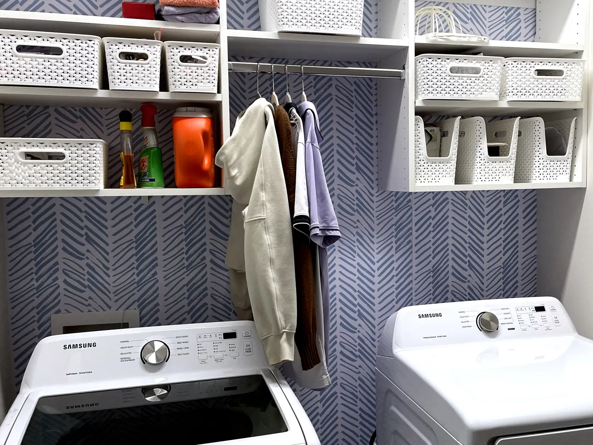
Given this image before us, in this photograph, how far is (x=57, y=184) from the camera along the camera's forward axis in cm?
158

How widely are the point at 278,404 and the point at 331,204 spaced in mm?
573

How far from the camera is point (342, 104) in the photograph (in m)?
2.05

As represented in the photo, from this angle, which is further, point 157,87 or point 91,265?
point 91,265

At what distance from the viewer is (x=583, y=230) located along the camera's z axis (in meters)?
1.97

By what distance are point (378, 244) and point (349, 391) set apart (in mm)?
578

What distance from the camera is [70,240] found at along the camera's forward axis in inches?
74.7

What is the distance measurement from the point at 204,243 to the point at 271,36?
0.75 meters

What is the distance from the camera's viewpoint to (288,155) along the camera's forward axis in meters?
1.63

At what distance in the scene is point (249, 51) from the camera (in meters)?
1.89

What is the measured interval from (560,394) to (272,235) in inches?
34.0

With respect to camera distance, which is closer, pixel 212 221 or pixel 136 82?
pixel 136 82

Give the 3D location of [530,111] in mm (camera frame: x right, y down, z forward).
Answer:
(889, -421, 2047)

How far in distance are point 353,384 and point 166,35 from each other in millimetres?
1411

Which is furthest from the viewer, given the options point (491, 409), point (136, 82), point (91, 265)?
point (91, 265)

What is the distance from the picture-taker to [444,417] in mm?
1352

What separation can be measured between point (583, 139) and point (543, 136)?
159mm

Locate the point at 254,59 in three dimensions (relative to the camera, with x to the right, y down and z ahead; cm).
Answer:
(-15, -58, 197)

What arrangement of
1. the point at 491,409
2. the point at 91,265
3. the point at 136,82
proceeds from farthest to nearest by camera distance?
the point at 91,265 → the point at 136,82 → the point at 491,409

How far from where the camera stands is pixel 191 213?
197cm

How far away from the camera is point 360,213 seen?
2.10 meters

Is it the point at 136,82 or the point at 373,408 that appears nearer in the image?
the point at 136,82

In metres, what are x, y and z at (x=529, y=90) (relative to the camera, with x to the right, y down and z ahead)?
(0.80, -0.45, 1.86)
